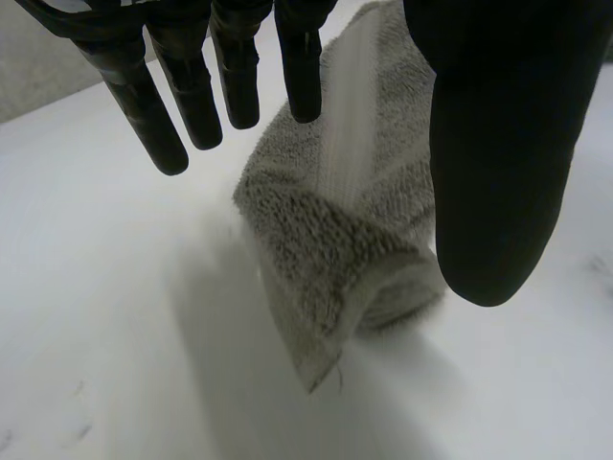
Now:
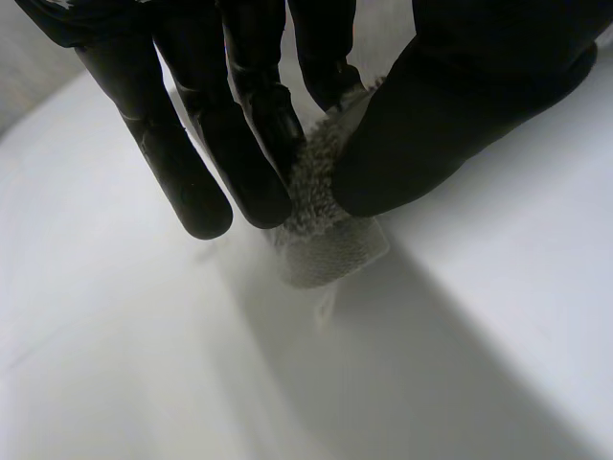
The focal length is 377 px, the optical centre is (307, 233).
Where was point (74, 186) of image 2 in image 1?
out of view
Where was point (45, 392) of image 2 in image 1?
out of view
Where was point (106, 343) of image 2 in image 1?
out of view
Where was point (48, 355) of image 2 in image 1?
out of view
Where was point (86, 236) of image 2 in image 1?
out of view
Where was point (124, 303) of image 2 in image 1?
out of view
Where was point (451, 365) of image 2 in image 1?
out of view
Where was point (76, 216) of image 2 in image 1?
out of view
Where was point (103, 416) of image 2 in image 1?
out of view
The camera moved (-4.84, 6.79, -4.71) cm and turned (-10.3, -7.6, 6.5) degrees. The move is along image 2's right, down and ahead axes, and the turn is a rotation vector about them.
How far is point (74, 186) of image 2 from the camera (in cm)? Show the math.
Match in image 1: out of view, so can't triangulate
Estimated depth ~ 39.3 cm
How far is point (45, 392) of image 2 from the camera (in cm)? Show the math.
Match in image 1: out of view, so can't triangulate
Estimated depth ~ 26.4 cm
